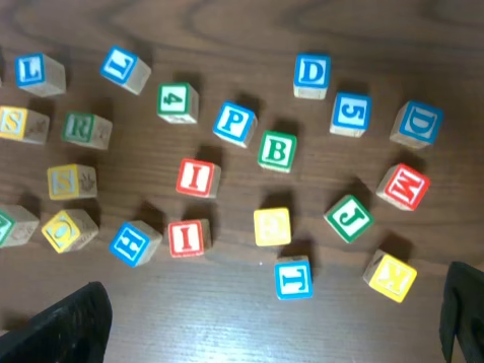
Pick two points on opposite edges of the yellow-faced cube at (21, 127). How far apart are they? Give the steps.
True size ~ 3.3 cm
Endpoints: (19, 141), (26, 107)
Size in pixels = sqrt((26 - 19)**2 + (141 - 107)**2) = 35 px
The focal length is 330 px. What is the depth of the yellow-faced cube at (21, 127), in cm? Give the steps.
Depth = focal length * true size / size in pixels = 330 * 3.3 / 35 = 31.1 cm
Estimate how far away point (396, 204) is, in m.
0.292
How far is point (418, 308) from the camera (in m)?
0.296
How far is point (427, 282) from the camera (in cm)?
29.7
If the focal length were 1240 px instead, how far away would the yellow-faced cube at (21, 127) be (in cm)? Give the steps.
Depth = focal length * true size / size in pixels = 1240 * 3.3 / 35 = 116.9 cm
